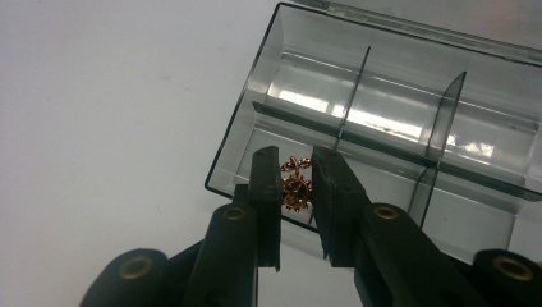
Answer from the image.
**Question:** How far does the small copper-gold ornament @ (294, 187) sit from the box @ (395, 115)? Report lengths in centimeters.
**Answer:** 12.6 centimeters

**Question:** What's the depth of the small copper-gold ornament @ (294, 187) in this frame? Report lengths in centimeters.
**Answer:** 9.3 centimeters

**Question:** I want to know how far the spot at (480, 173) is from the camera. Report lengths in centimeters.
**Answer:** 17.3 centimeters

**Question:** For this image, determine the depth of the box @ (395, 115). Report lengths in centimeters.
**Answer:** 18.7 centimeters

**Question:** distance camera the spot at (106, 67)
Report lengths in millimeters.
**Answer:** 229 millimeters

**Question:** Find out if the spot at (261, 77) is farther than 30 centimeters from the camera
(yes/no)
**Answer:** No

